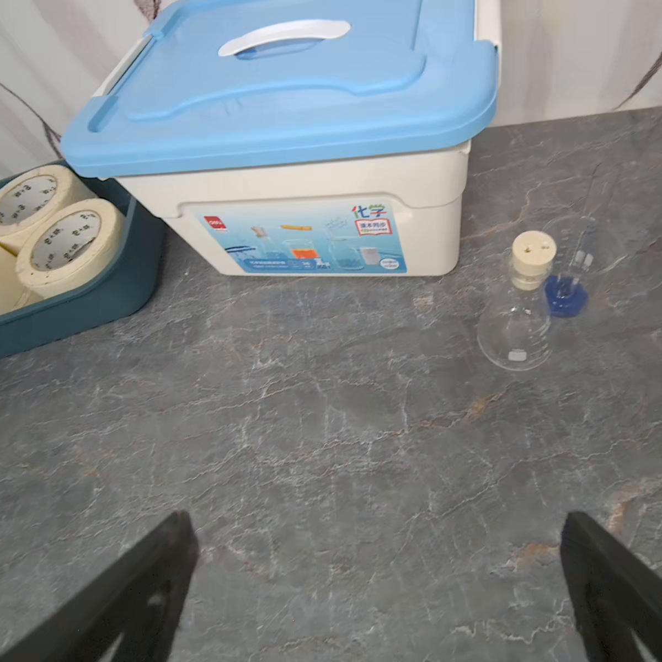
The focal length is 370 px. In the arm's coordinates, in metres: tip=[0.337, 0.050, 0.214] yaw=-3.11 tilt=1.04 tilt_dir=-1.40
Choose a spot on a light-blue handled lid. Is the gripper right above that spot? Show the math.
Light-blue handled lid: pixel (254, 81)
Spot straight below the gripper: (440, 561)
Gap right in the image: about -0.099 m
Gap up in the image: about 0.282 m
Image right, in the arm's axes = (cos(yaw), sin(yaw)) = (cos(-3.11), sin(-3.11)) = (-1.000, -0.032)
Image up, in the arm's axes = (-sin(yaw), cos(yaw)) = (0.032, -1.000)
Move = gap right * image right + gap up * image up = -0.099 * (-1.000, -0.032) + 0.282 * (0.032, -1.000) = (0.108, -0.279) m
Target = tip + move = (0.337, 0.050) + (0.108, -0.279) = (0.445, -0.229) m
Distance to move = sqrt(0.108^2 + (-0.279)^2) = 0.299 m
Lined up (within 0.02 m)? 0.299 >= 0.02, so no
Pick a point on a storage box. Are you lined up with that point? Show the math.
Storage box: pixel (283, 122)
Spot straight below the gripper: (440, 561)
Gap right in the image: about -0.069 m
Gap up in the image: about 0.228 m
Image right, in the arm's axes = (cos(yaw), sin(yaw)) = (cos(-3.11), sin(-3.11)) = (-1.000, -0.032)
Image up, in the arm's axes = (-sin(yaw), cos(yaw)) = (0.032, -1.000)
Move = gap right * image right + gap up * image up = -0.069 * (-1.000, -0.032) + 0.228 * (0.032, -1.000) = (0.076, -0.226) m
Target = tip + move = (0.337, 0.050) + (0.076, -0.226) = (0.413, -0.176) m
Distance to move = sqrt(0.076^2 + (-0.226)^2) = 0.238 m
Lined up (within 0.02 m)? 0.238 >= 0.02, so no
